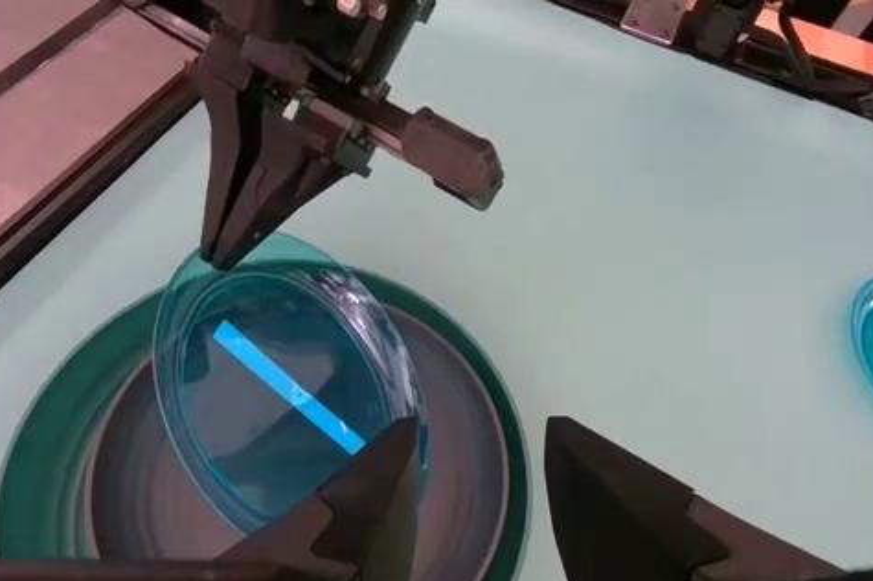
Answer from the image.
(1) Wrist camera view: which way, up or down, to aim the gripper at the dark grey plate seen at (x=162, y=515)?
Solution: down
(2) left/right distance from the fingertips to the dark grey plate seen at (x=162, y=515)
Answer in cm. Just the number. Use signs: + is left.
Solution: +12.7
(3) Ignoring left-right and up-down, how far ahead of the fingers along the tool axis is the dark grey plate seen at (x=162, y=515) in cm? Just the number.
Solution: 12.4
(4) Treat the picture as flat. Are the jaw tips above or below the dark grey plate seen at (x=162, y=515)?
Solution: above
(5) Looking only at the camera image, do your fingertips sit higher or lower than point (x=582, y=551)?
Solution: higher
